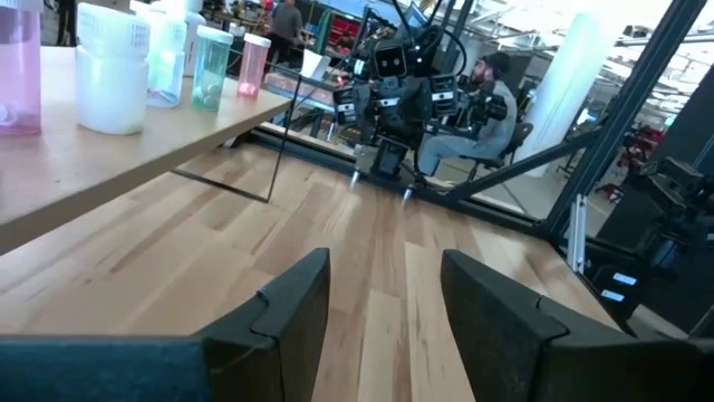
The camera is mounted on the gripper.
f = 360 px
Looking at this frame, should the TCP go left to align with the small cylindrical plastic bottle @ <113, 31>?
Yes.
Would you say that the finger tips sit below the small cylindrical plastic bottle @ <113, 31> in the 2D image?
Yes.
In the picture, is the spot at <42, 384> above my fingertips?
No.
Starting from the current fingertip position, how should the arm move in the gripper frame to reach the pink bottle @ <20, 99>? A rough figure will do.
Left by 167 mm, up by 44 mm, forward by 75 mm.
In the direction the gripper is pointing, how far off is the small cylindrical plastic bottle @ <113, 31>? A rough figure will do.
99 mm.
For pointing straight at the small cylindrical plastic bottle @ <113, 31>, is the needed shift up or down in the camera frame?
Up.
